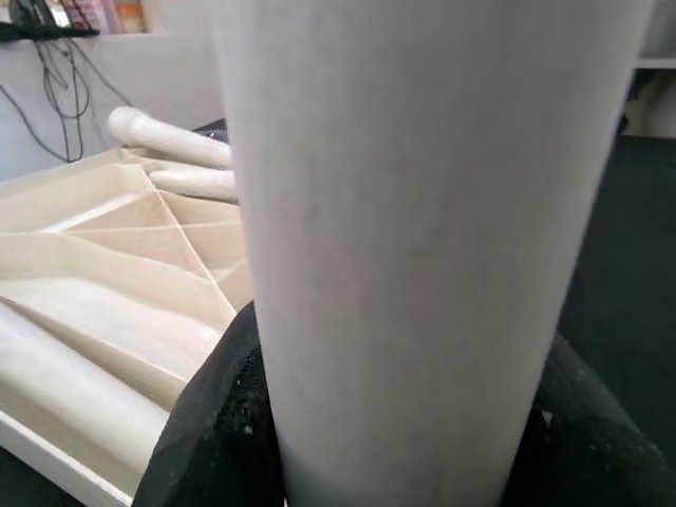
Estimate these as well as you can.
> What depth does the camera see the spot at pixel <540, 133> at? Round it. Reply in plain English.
The spot at pixel <540, 133> appears at a camera distance of 4 cm.
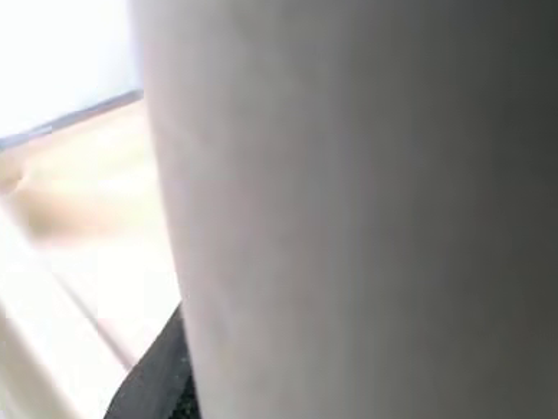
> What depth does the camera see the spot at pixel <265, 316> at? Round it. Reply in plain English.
The spot at pixel <265, 316> appears at a camera distance of 5 cm.
